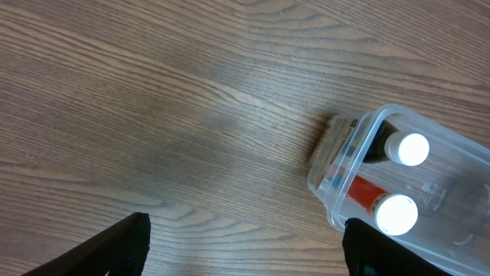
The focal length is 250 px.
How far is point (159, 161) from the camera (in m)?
0.305
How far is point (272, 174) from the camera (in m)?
0.326
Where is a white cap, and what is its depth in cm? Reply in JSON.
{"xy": [407, 145], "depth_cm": 21.7}
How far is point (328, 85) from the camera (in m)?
0.318
